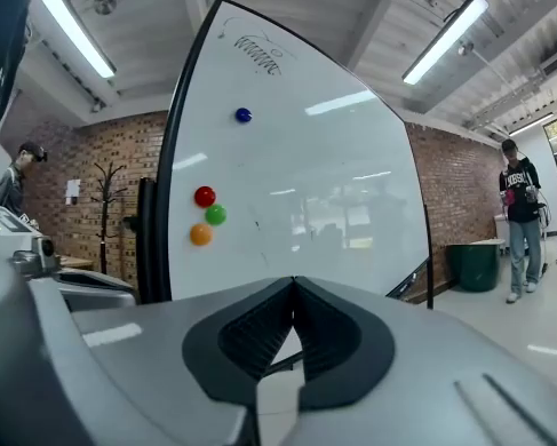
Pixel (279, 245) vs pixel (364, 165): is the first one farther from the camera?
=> No.
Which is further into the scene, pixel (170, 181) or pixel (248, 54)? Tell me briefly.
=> Pixel (248, 54) is more distant.
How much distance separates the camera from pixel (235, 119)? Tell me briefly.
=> Looks like 26.4 cm.
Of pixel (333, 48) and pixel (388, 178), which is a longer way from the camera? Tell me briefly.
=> Pixel (333, 48).
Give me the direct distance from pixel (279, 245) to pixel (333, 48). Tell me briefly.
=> Around 185.9 cm.
